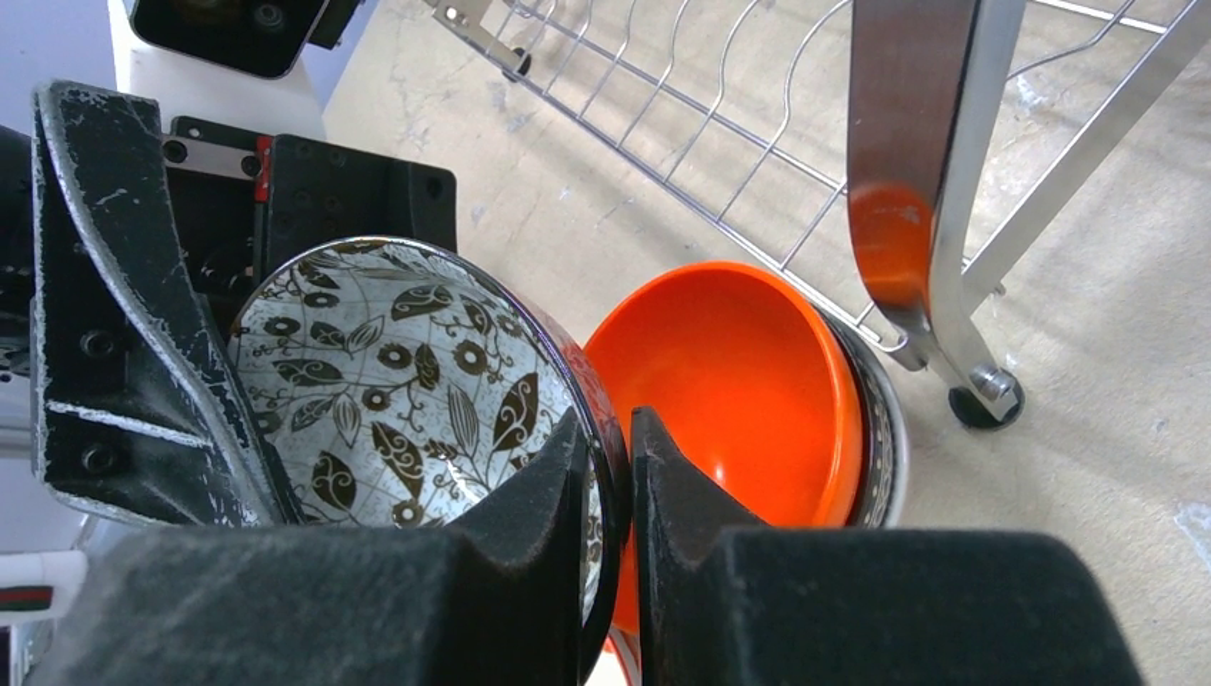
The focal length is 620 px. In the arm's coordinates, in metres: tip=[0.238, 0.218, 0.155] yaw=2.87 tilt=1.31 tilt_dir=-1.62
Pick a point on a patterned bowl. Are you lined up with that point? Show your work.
Patterned bowl: at (414, 378)
Where the gripper would land if it went straight down: (757, 456)
Error right in the image ≈ -0.052 m
Error up in the image ≈ 0.014 m
Image right, in the arm's axes = (cos(yaw), sin(yaw)) = (cos(2.87), sin(2.87)) = (-0.963, 0.268)
Image up, in the arm's axes = (-sin(yaw), cos(yaw)) = (-0.268, -0.963)
Move = error right · image right + error up · image up = -0.052 · (-0.963, 0.268) + 0.014 · (-0.268, -0.963) = (0.046, -0.027) m
New position = tip + move = (0.238, 0.218) + (0.046, -0.027) = (0.284, 0.191) m
Distance to move = √(0.046² + (-0.027)²) = 0.053 m
Lined up (within 0.02 m)? 0.053 ≥ 0.02, so no
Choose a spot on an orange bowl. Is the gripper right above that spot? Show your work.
Orange bowl: at (713, 349)
Where the gripper would land if it went straight down: (757, 456)
Error right in the image ≈ -0.009 m
Error up in the image ≈ 0.037 m
Image right, in the arm's axes = (cos(yaw), sin(yaw)) = (cos(2.87), sin(2.87)) = (-0.963, 0.268)
Image up, in the arm's axes = (-sin(yaw), cos(yaw)) = (-0.268, -0.963)
Move = error right · image right + error up · image up = -0.009 · (-0.963, 0.268) + 0.037 · (-0.268, -0.963) = (-0.001, -0.038) m
New position = tip + move = (0.238, 0.218) + (-0.001, -0.038) = (0.237, 0.180) m
Distance to move = √((-0.001)² + (-0.038)²) = 0.038 m
Lined up (within 0.02 m)? 0.038 ≥ 0.02, so no
